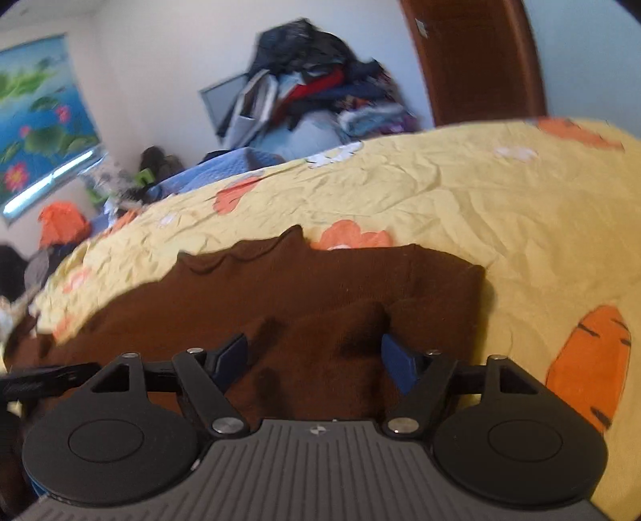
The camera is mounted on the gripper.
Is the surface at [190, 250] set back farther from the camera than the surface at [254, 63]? No.
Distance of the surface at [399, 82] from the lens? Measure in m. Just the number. 1.80
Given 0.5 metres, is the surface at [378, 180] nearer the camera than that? Yes.
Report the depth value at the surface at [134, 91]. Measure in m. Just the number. 2.12
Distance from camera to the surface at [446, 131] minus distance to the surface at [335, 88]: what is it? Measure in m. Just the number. -1.17
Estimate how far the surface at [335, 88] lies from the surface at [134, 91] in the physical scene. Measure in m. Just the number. 2.07
